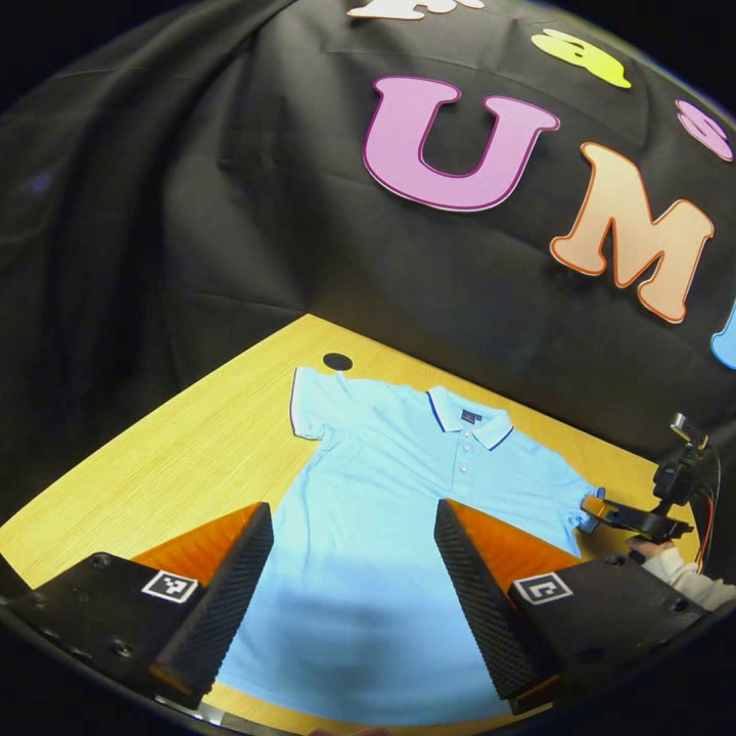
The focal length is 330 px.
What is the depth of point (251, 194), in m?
0.508
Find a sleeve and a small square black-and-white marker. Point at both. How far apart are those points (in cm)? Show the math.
Sleeve: at (325, 407), depth ≈ 45.7 cm
Small square black-and-white marker: at (171, 586), depth ≈ 6.3 cm
Difference across the image ≈ 1.9 cm
Depth difference = 45.7 − 6.3 = 39.4 cm
Straight-line distance = √(difference across the image² + depth difference²) = √(1.9² + 39.4²) = 39.4 cm
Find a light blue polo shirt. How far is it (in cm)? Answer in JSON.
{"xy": [429, 448], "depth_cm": 44.5}
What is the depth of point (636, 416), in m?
0.508
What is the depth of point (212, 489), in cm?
30.0
